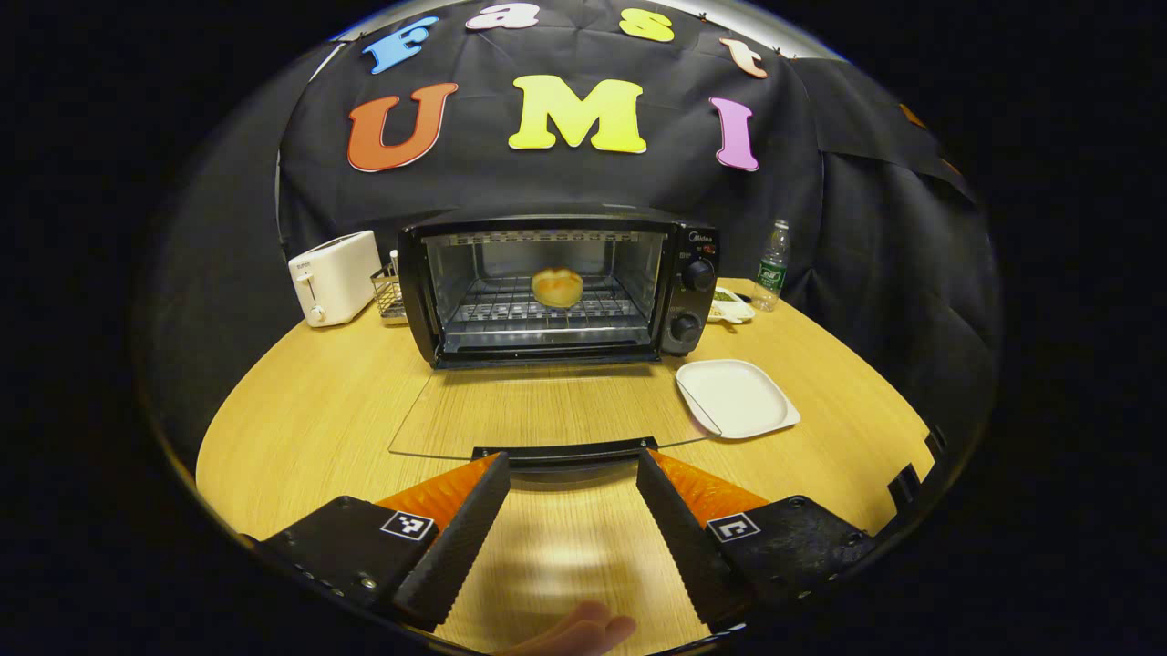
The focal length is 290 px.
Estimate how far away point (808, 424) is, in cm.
24.3
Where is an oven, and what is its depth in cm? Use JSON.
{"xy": [638, 251], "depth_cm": 34.4}
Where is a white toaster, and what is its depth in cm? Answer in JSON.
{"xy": [330, 306], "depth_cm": 36.2}
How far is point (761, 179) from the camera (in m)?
0.614
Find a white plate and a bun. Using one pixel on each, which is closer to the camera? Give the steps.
White plate: at (739, 404), depth ≈ 28.0 cm
Bun: at (557, 283), depth ≈ 34.7 cm
Depths: 28.0 < 34.7
Closer: white plate
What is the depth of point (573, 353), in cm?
32.5
